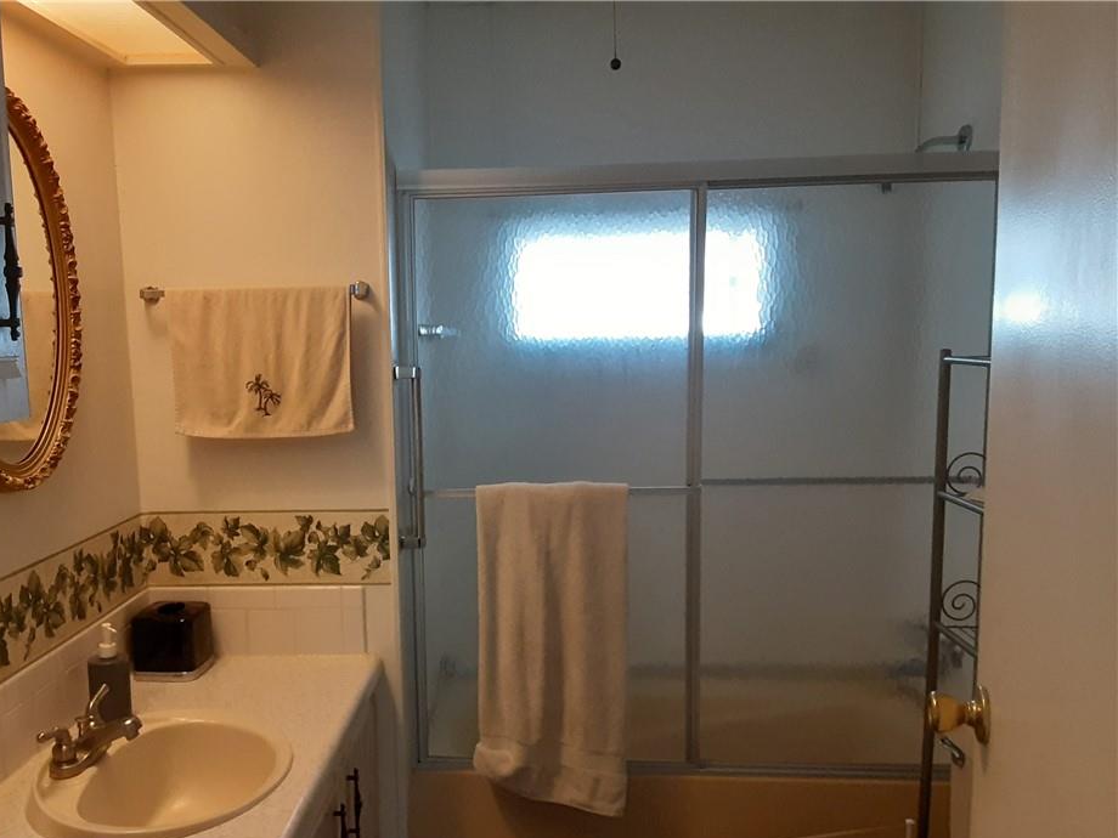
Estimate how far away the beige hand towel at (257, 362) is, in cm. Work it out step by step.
Edge pixels: (170, 362), (352, 362)
Actual span ≈ 38.5 cm
Span in pixels = 352 − 170 = 182 px
Focal length ≈ 970 px
Distance from the camera = focal length × actual span / span in pixels = 970 × 38.5 / 182 = 205.2 cm
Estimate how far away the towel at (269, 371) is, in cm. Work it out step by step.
Edge pixels: (170, 362), (352, 362)
Actual span ≈ 38.5 cm
Span in pixels = 352 − 170 = 182 px
Distance from the camera = focal length × actual span / span in pixels = 970 × 38.5 / 182 = 205.2 cm
